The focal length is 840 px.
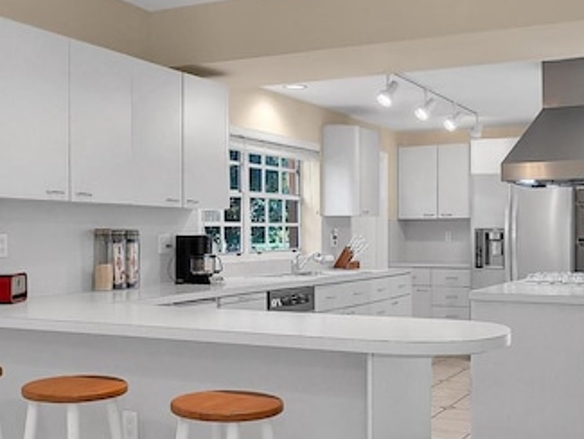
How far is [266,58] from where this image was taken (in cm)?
455

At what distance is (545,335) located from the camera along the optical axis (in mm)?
4208

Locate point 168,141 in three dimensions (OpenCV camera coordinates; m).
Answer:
(-0.66, -0.42, 4.53)

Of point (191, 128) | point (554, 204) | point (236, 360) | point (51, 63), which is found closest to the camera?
point (236, 360)

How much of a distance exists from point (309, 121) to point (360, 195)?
2.65ft

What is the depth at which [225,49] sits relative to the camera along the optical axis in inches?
182

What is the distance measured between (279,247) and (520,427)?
10.5 ft

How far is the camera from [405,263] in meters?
9.07

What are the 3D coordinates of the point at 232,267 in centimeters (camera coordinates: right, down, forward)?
(-44, 36, 625)

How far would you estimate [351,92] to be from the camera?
6851 mm

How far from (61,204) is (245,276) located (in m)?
2.32

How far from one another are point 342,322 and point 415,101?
4776 millimetres

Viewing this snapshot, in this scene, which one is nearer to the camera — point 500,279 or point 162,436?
point 162,436

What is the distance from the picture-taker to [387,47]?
430 cm

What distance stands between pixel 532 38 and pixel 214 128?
184 centimetres

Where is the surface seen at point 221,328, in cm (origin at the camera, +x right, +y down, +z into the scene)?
(-22, 34, 263)

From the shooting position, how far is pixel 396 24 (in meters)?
4.19

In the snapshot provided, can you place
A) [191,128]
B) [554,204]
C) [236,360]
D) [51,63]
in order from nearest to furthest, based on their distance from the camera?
[236,360] < [51,63] < [191,128] < [554,204]

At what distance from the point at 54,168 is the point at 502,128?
237 inches

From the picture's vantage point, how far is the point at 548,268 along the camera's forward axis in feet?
26.0

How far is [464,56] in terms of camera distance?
4.52m

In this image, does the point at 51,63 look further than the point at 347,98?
No
